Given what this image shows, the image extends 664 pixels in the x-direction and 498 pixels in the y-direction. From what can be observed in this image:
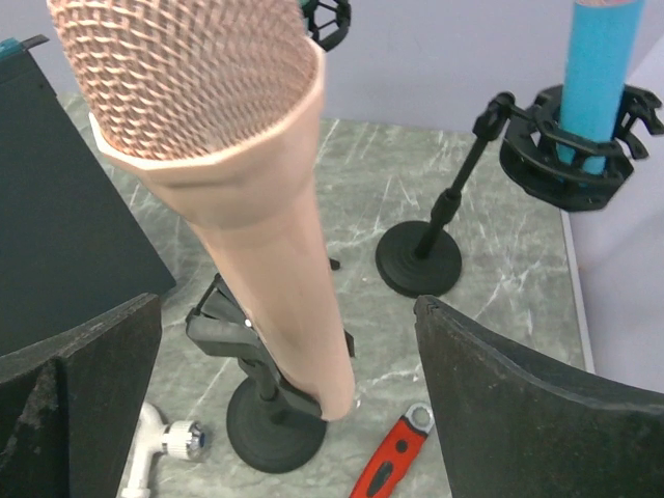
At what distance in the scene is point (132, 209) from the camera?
0.612 meters

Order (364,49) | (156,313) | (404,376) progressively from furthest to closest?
(364,49), (404,376), (156,313)

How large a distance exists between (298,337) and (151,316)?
0.169 ft

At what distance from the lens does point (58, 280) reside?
43.7 cm

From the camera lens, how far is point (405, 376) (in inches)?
20.79

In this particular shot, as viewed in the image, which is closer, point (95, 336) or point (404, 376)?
point (95, 336)

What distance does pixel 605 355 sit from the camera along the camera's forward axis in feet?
1.883

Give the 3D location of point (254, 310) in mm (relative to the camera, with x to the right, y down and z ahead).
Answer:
(-26, 20, 147)

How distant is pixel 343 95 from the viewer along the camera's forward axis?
673 mm

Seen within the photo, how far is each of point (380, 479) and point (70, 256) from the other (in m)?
0.387

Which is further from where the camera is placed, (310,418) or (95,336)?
(310,418)

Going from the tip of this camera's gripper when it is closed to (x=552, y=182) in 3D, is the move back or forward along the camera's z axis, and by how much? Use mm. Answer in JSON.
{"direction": "forward", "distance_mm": 175}

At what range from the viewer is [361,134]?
69.8 cm

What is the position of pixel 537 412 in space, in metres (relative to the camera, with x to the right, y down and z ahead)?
(0.032, 0.026, 0.073)

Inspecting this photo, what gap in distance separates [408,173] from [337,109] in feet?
0.490

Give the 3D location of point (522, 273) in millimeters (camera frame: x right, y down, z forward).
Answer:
(247, 32, 602)

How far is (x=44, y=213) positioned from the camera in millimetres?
401

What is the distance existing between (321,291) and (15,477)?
0.308ft

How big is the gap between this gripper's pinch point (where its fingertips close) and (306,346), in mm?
28

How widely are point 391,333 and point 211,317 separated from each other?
361mm

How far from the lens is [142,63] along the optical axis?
6.9 centimetres

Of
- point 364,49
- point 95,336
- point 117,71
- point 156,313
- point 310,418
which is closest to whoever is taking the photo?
point 117,71

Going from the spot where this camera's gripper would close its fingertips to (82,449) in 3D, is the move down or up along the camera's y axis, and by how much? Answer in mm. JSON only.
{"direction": "down", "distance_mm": 26}

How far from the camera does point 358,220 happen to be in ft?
2.049

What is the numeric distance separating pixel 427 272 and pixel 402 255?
0.038m

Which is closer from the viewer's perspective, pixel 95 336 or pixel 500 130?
pixel 95 336

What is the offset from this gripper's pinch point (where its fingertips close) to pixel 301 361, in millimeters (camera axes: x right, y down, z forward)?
(3, 27, 30)
